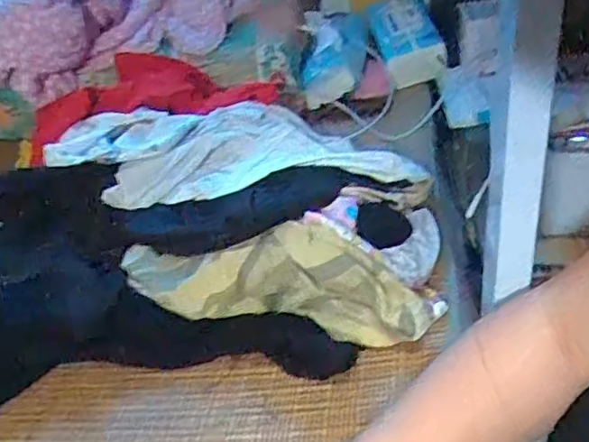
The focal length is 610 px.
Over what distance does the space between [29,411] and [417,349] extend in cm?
36.0

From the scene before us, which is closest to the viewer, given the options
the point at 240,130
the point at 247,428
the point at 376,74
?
the point at 247,428

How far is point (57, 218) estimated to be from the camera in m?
0.66

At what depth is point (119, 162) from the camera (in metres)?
0.70

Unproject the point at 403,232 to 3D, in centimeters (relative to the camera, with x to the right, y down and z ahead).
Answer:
(11.0, 1.1, 61.9)

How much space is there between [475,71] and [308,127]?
0.849 feet

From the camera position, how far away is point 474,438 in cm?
36.3

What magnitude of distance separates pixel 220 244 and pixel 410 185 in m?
0.22

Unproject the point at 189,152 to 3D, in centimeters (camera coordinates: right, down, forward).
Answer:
(-12.3, -8.0, 72.0)

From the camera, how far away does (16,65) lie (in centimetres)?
89.0

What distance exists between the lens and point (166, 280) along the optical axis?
604 millimetres

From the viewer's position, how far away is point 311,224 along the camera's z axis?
0.57 meters

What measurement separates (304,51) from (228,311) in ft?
1.69

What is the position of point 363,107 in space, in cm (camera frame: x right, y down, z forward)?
(10.0, -16.6, 89.9)

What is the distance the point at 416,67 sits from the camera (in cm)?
96.6

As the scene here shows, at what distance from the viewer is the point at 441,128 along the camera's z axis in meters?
0.80

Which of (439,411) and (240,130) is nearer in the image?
(439,411)

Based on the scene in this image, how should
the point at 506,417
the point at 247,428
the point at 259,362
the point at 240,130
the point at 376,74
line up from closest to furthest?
the point at 506,417 < the point at 247,428 < the point at 259,362 < the point at 240,130 < the point at 376,74

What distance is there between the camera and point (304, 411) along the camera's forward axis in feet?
1.70

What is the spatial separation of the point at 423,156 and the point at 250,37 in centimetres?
43.4

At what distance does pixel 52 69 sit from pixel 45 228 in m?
0.34

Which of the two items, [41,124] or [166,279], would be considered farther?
[41,124]

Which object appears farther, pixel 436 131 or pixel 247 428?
pixel 436 131
